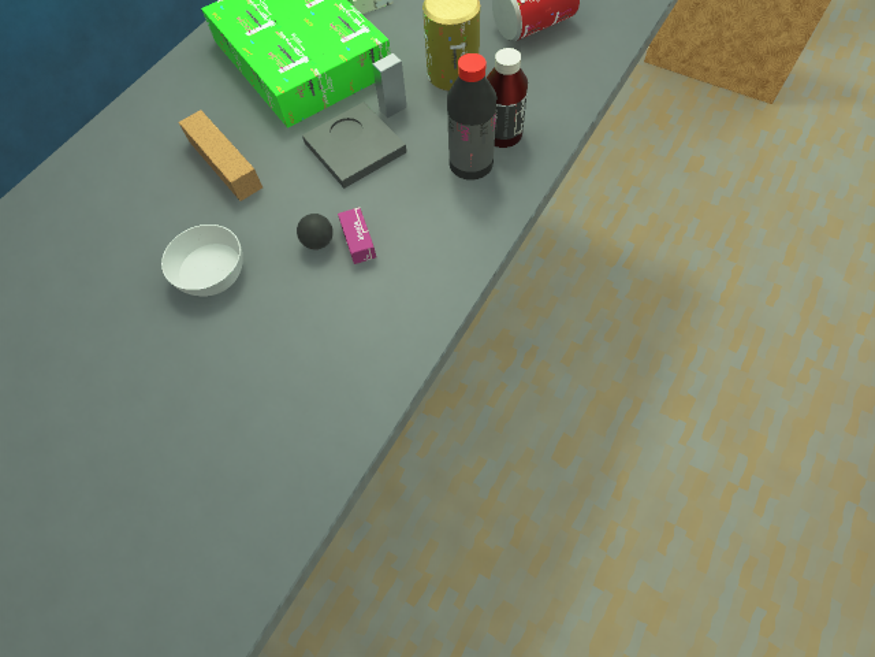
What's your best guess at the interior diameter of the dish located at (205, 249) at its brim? 9 cm
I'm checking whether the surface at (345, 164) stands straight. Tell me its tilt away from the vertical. 90 deg
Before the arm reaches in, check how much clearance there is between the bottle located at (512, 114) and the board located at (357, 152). 11 cm
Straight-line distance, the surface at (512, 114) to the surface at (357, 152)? 20 cm
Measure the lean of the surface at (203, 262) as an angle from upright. 90 deg
